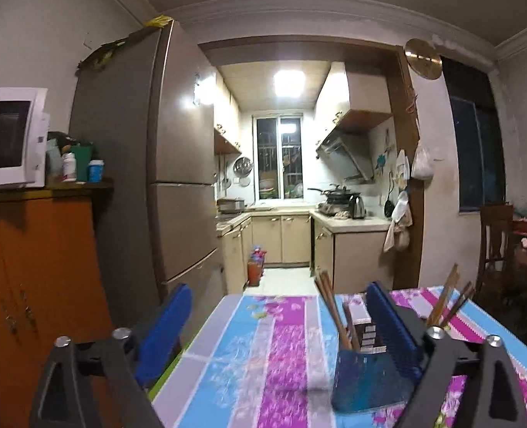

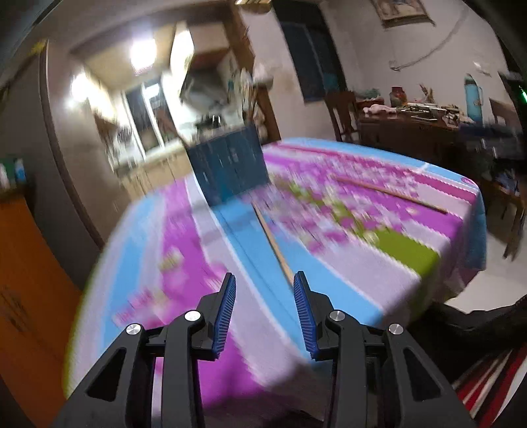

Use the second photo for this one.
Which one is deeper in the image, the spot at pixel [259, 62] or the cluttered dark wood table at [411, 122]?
The spot at pixel [259, 62]
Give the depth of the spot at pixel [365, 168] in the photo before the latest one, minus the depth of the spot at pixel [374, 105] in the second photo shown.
109.7 cm
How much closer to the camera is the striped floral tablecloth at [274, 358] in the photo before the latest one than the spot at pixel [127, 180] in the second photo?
119.0 cm
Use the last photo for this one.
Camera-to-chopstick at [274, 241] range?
About 26.4 cm
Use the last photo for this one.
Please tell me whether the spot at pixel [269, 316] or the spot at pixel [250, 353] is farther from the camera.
The spot at pixel [269, 316]
